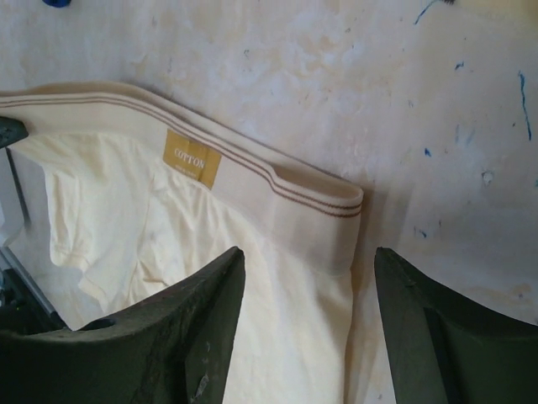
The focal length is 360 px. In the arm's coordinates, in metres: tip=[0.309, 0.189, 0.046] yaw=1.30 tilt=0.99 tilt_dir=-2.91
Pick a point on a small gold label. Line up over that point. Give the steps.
Small gold label: pixel (191, 157)
Spot straight below the gripper: (336, 248)
Gap right in the image ≈ -0.116 m
Gap up in the image ≈ 0.046 m
Image right, in the arm's axes = (cos(yaw), sin(yaw)) = (cos(1.30), sin(1.30)) = (0.267, 0.964)
Image up, in the arm's axes = (-sin(yaw), cos(yaw)) = (-0.964, 0.267)
Move = gap right × image right + gap up × image up = -0.116 × (0.267, 0.964) + 0.046 × (-0.964, 0.267) = (-0.075, -0.100) m
Goal = tip + move = (0.309, 0.189) + (-0.075, -0.100) = (0.234, 0.089) m
Length of the move = √((-0.075)² + (-0.100)²) = 0.125 m
Already lined up (within 0.02 m)? 0.125 ≥ 0.02, so no
